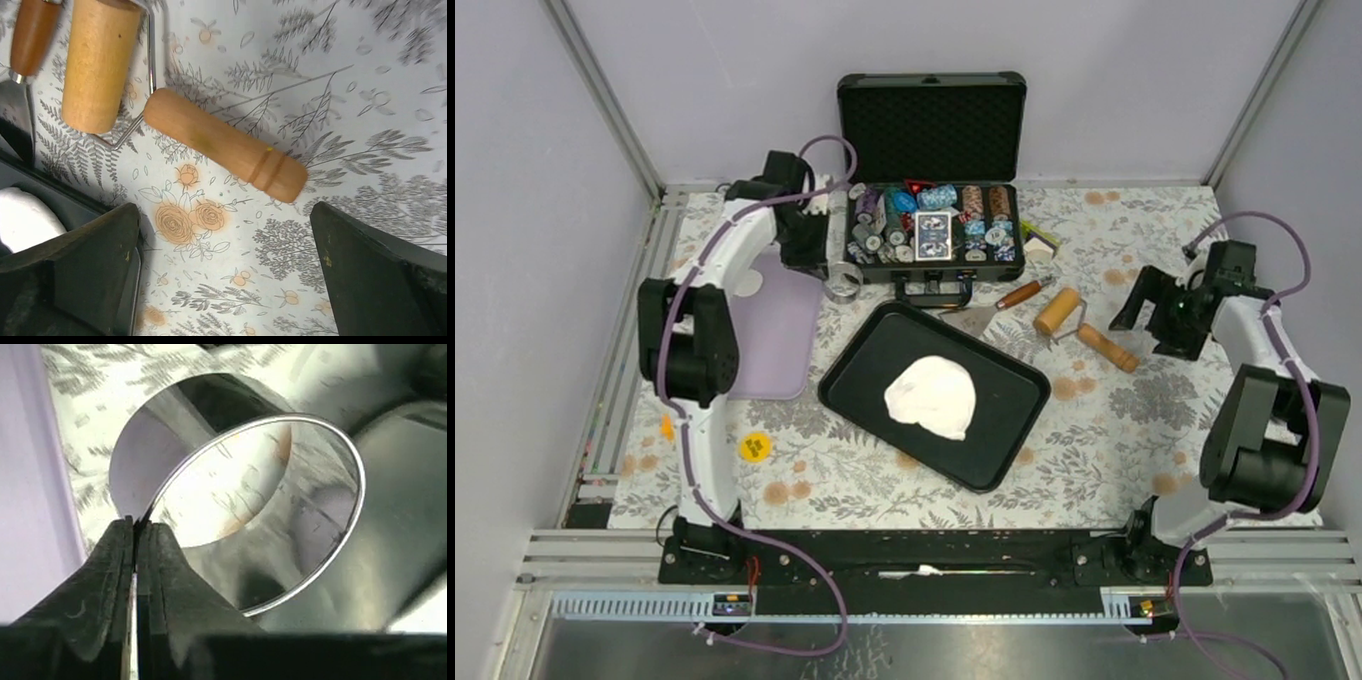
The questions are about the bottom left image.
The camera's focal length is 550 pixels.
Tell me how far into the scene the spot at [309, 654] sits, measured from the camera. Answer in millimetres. 35 mm
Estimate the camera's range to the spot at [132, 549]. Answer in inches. 4.5 in
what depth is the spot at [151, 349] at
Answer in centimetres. 20.3 cm
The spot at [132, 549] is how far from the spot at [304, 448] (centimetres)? 9.1 cm
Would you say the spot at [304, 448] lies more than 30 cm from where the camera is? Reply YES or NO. NO
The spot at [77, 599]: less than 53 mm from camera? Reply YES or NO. NO
